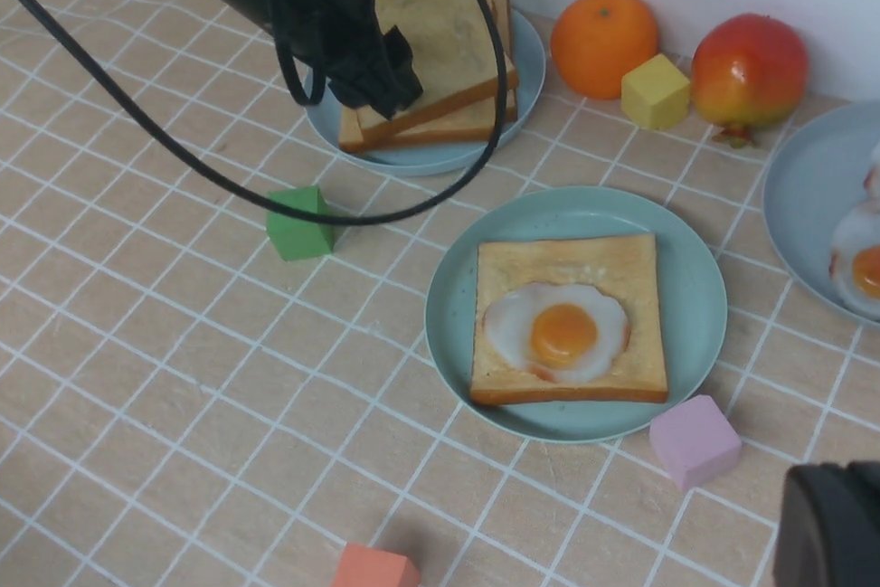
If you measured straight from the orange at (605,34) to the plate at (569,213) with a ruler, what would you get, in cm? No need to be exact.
The distance is about 13 cm.
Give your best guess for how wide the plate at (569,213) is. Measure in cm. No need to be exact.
Looks like 19 cm.
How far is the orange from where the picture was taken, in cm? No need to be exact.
Around 58 cm.
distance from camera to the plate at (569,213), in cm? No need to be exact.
Maybe 56 cm.
